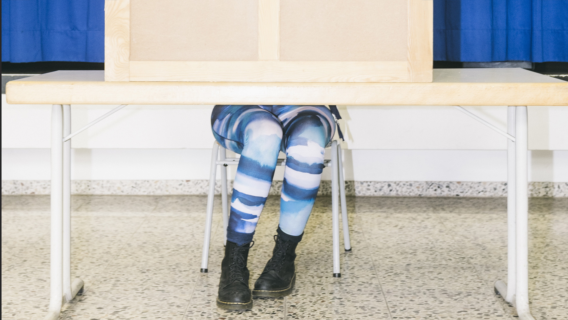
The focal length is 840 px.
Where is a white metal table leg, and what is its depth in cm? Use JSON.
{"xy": [56, 213], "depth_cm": 256.1}
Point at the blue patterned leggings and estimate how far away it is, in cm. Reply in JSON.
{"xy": [263, 158], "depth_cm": 266.2}
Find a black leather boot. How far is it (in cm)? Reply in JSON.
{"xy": [234, 278], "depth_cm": 273.2}
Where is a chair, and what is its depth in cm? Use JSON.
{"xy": [280, 161], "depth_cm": 292.1}
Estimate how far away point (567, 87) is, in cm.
228.2
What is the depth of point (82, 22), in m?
3.93
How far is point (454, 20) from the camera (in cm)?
390.7
